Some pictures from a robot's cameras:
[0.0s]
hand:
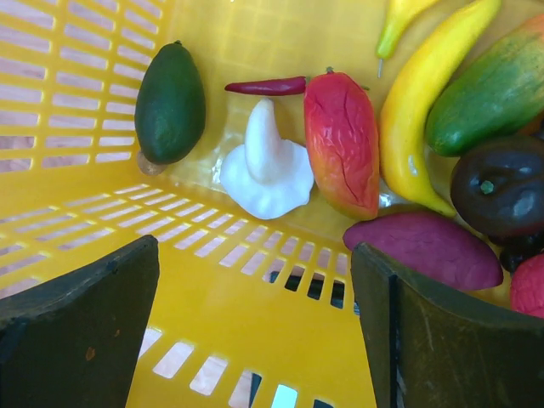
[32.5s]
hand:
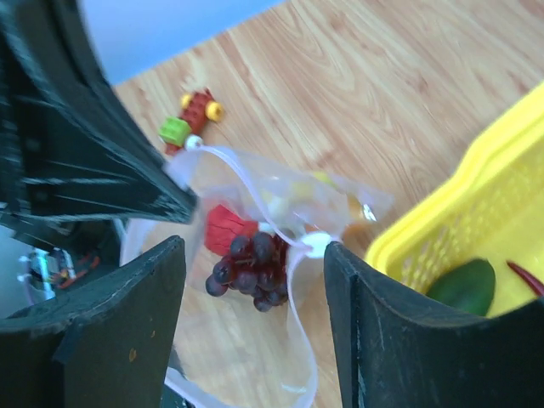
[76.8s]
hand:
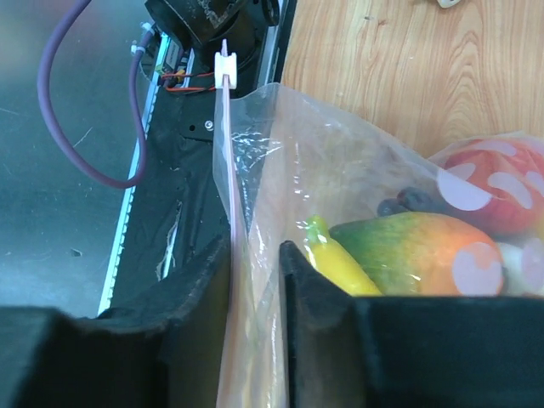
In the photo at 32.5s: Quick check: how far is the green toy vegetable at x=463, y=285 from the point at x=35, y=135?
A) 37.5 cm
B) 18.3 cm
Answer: A)
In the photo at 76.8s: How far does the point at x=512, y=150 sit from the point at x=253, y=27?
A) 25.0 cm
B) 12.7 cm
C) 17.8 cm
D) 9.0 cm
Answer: A)
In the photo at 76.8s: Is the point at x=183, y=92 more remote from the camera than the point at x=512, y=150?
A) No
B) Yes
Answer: B)
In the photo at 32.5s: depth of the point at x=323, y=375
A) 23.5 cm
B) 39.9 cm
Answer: B)
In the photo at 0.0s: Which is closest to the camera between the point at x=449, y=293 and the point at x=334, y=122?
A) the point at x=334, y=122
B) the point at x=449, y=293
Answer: B)
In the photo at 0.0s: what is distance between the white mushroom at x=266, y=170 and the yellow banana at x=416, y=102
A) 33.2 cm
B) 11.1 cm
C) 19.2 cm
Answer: B)
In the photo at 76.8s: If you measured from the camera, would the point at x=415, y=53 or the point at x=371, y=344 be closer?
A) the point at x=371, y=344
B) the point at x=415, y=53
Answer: A)
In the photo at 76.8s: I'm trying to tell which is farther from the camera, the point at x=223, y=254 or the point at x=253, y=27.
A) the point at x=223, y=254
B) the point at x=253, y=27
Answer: B)
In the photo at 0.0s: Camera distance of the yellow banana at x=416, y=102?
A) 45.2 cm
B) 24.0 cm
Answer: B)
